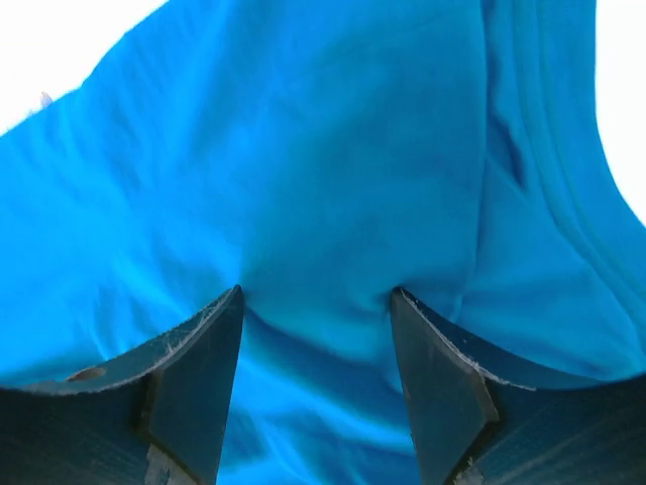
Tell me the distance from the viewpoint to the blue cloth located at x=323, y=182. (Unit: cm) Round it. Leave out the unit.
14
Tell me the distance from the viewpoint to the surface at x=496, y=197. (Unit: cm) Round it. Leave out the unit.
14
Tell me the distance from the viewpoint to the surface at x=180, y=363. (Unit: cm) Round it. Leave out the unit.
8
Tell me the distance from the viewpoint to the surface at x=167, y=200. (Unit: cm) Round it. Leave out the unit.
16
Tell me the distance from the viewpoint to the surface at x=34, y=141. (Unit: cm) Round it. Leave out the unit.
17
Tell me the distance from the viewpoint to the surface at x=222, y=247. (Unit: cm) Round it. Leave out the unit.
16
